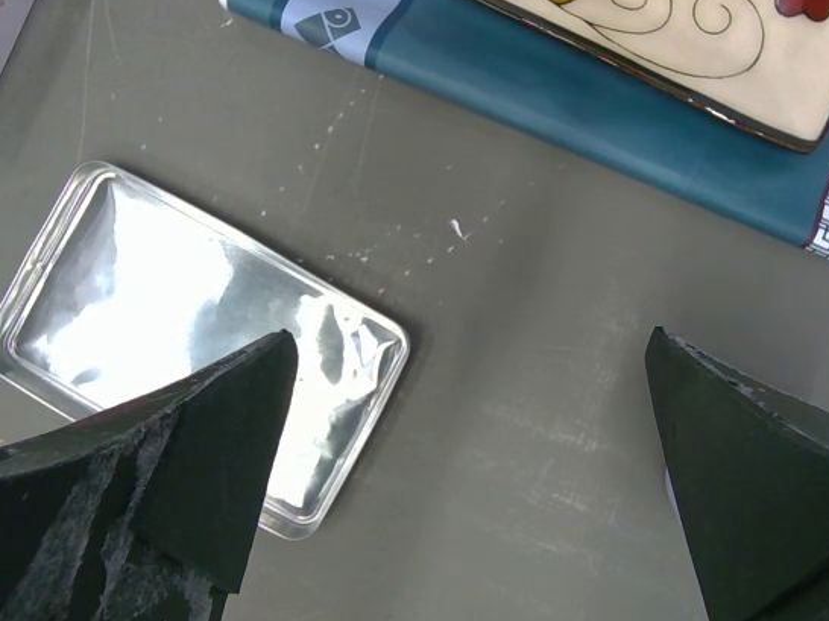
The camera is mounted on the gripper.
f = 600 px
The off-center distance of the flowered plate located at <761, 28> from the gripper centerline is 0.137m to the right.
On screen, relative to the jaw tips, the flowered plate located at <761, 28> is higher.
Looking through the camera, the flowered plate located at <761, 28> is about 0.284m away.
